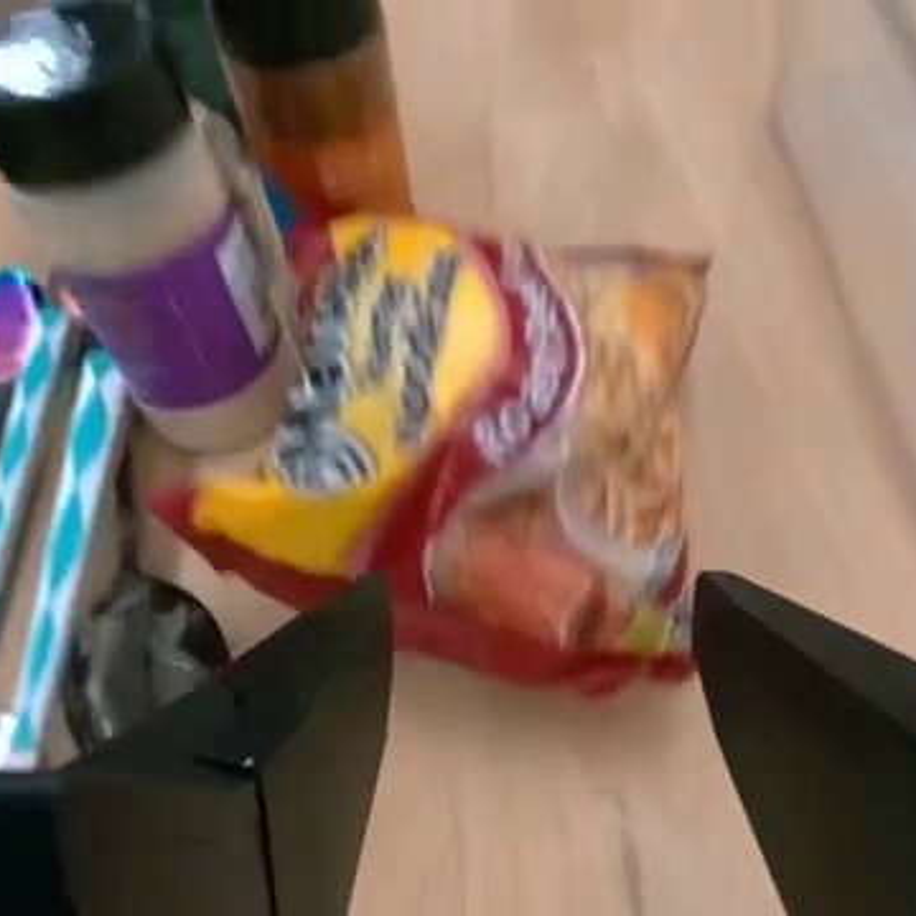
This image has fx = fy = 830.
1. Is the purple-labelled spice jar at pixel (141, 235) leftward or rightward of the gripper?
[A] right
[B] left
B
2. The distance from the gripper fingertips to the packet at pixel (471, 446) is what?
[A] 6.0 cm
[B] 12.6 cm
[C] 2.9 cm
A
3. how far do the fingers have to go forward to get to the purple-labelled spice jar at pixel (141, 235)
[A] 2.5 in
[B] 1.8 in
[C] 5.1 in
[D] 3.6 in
D
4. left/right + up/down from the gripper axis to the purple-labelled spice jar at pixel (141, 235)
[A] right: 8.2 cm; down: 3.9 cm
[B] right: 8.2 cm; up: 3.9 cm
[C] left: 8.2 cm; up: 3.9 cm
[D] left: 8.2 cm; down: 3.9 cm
C
